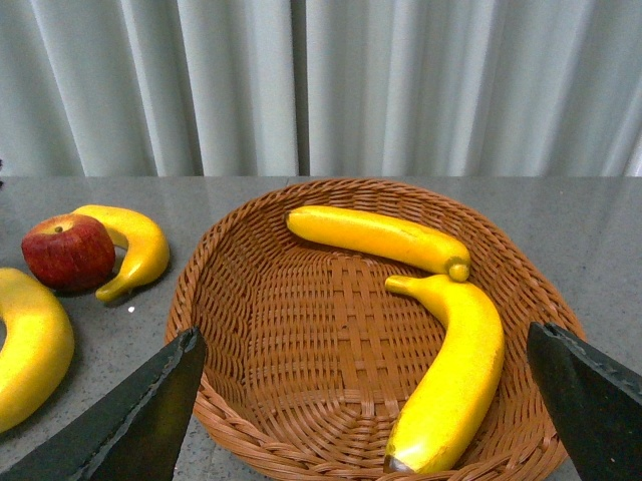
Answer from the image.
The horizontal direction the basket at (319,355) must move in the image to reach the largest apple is left.
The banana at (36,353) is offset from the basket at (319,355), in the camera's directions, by 189 millimetres to the left, 8 millimetres up and 28 millimetres back.
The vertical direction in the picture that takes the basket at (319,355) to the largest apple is up.
